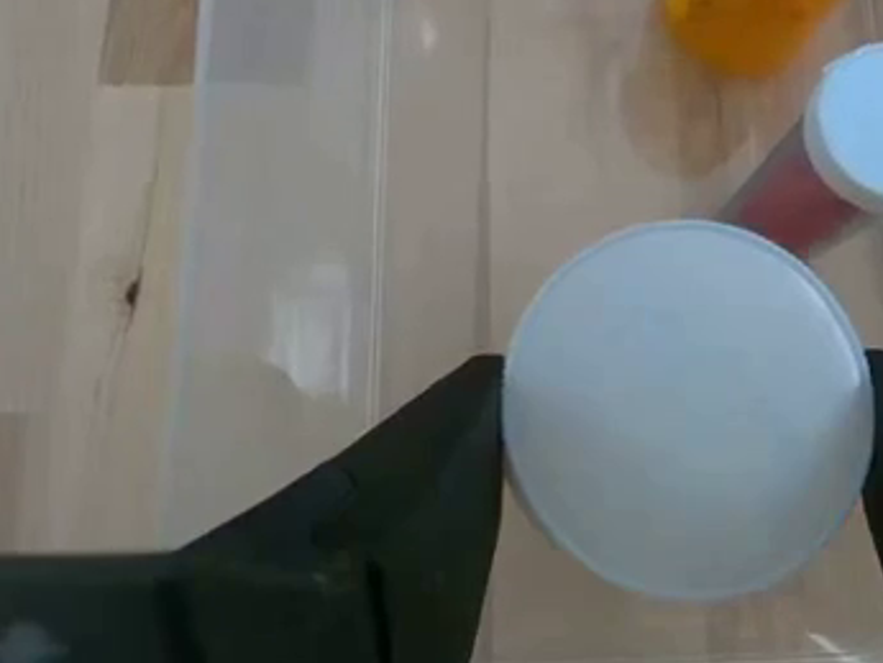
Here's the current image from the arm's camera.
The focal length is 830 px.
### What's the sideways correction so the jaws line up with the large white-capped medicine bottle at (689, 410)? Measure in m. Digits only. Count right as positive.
0.004

